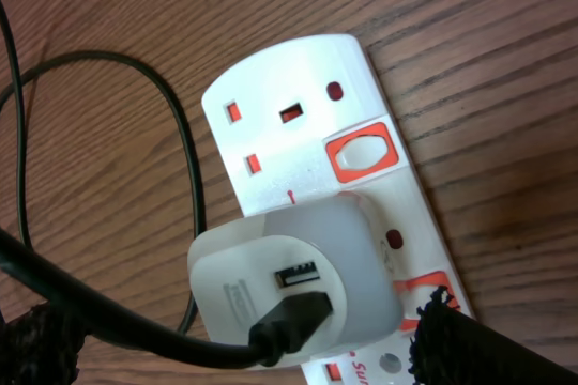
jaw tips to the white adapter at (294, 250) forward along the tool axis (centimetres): 1.0
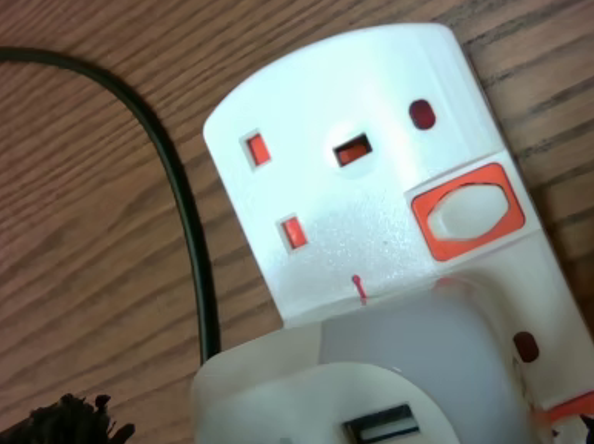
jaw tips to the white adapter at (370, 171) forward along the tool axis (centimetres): 3.7
